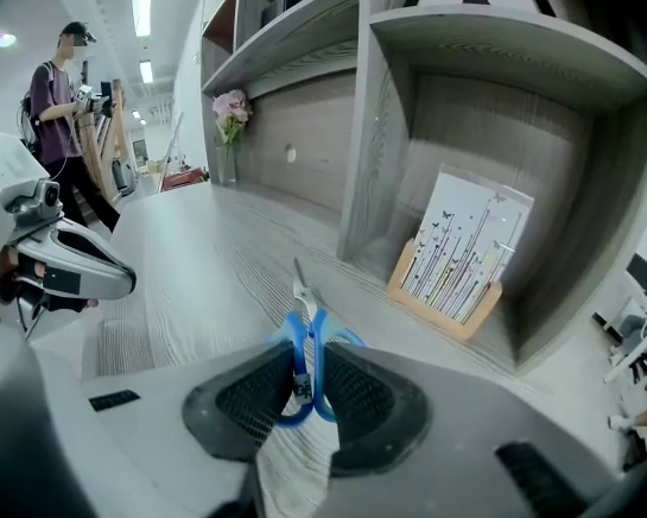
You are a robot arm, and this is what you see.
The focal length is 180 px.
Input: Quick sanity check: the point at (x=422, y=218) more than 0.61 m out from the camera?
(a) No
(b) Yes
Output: a
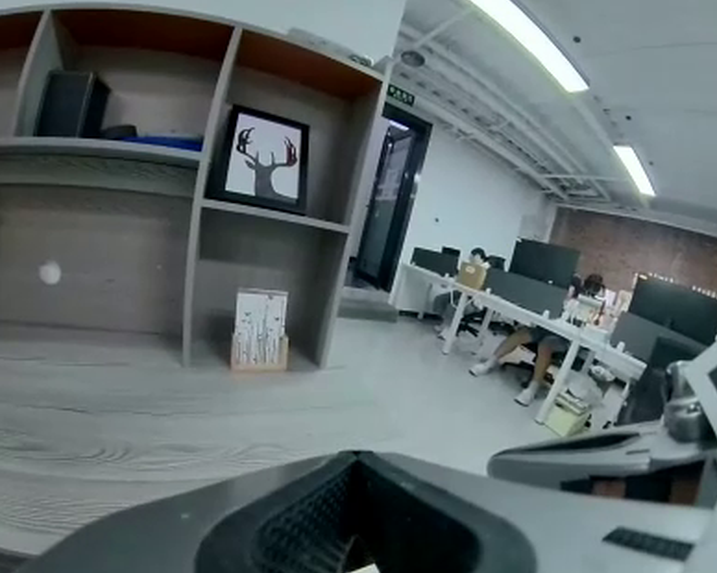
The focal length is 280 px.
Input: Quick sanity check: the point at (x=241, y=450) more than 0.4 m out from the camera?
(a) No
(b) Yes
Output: a
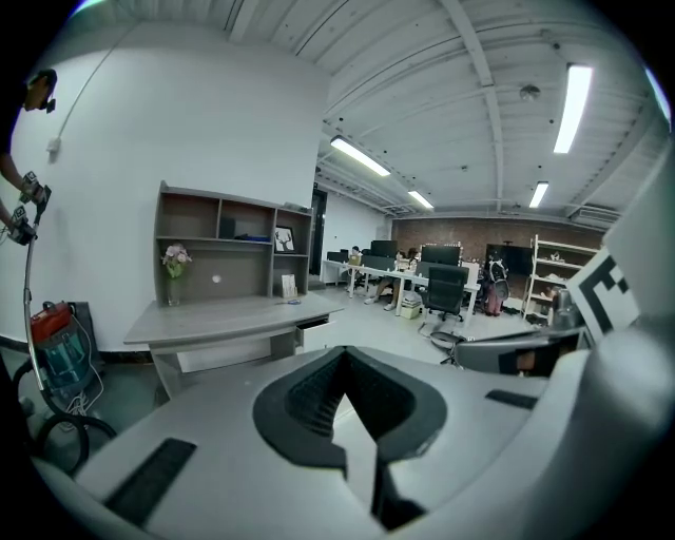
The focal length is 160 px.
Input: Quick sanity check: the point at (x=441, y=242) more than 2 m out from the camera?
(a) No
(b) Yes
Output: b
